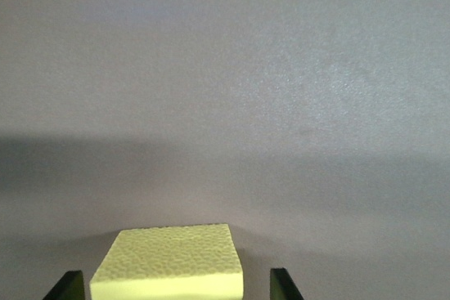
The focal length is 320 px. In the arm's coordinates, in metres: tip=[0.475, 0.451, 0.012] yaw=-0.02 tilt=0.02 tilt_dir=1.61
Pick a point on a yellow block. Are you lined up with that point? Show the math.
Yellow block: at (168, 288)
Where the gripper would land: (178, 273)
Error right in the image ≈ -0.001 m
Error up in the image ≈ 0.014 m, ignoring height (the point only appears below the landing spot because of the viewpoint)
Image right, in the arm's axes = (cos(yaw), sin(yaw)) = (cos(-0.02), sin(-0.02)) = (1.000, -0.020)
Image up, in the arm's axes = (-sin(yaw), cos(yaw)) = (0.020, 1.000)
Move = error right · image right + error up · image up = -0.001 · (1.000, -0.020) + 0.014 · (0.020, 1.000) = (-0.001, 0.014) m
Goal = tip + move = (0.475, 0.451) + (-0.001, 0.014) = (0.474, 0.465) m
Distance to move = √((-0.001)² + 0.014²) = 0.014 m
Lined up (within 0.02 m)? 0.014 < 0.02, so yes
